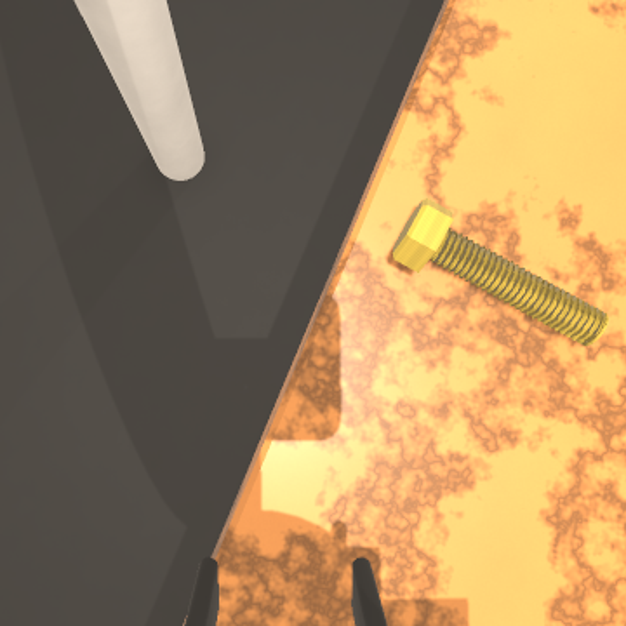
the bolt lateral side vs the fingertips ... right
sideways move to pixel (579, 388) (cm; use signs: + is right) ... 9.2
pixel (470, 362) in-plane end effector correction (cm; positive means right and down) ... 5.8, -4.5
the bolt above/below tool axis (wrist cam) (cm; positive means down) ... -7.3
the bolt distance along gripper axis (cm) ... 4.2
